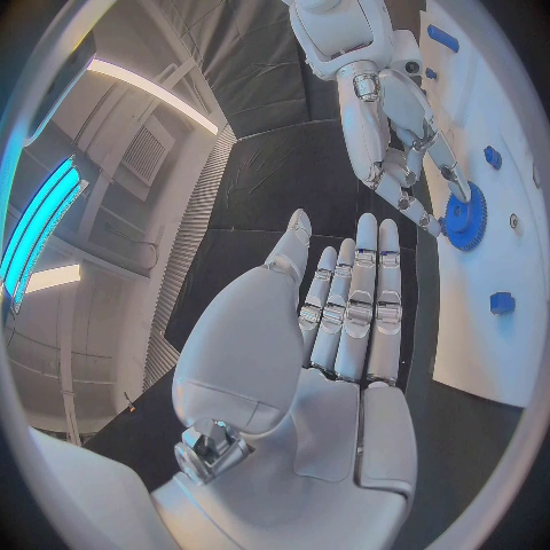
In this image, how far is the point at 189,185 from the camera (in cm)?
155.7

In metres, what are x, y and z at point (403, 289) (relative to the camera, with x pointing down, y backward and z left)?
(0.042, -0.517, -0.519)

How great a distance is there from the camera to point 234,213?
1.089 meters

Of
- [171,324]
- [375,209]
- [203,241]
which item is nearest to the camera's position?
[375,209]

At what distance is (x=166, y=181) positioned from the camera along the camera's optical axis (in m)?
1.640

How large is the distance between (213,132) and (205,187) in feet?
2.451

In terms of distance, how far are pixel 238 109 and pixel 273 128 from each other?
1.098ft

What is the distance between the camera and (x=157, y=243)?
149.1cm

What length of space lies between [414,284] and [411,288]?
0.017 m

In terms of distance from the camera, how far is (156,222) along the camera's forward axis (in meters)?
1.545

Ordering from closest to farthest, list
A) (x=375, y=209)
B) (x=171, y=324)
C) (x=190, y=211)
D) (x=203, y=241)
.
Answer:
(x=375, y=209) < (x=171, y=324) < (x=203, y=241) < (x=190, y=211)

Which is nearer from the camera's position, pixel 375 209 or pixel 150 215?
pixel 375 209

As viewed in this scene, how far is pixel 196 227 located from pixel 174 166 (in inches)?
45.52

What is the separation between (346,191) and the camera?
734 mm

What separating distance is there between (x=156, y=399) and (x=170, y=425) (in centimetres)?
13.4

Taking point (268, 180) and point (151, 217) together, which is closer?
point (268, 180)

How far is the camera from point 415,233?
528mm

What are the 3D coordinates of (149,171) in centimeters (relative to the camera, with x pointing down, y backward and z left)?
(-114.3, -150.3, 173.4)

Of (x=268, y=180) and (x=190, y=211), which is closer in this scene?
(x=268, y=180)

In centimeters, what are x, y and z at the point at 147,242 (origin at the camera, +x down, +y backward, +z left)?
(-34.1, -151.4, 161.4)

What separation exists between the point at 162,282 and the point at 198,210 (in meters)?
0.710

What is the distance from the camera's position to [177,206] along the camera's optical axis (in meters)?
1.529

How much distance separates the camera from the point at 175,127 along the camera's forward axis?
1660 millimetres
